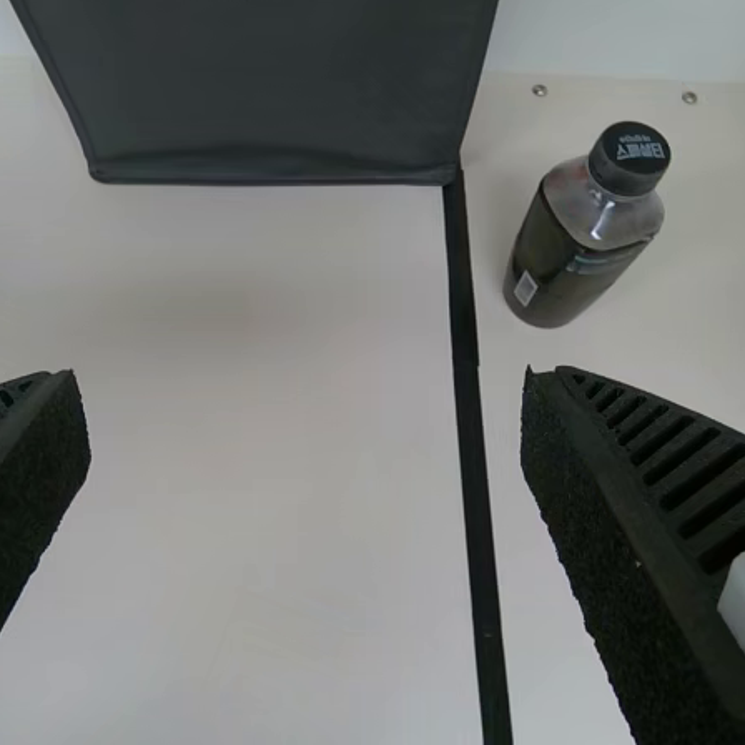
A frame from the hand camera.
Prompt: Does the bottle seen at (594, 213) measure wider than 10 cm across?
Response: No.

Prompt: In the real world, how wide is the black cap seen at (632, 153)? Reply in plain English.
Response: 4 cm or so.

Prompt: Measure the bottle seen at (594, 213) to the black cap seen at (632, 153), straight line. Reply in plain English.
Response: Looks like 4 cm.

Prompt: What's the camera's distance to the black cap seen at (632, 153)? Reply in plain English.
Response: Maybe 35 cm.

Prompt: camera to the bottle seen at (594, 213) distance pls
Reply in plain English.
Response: Approximately 37 cm.

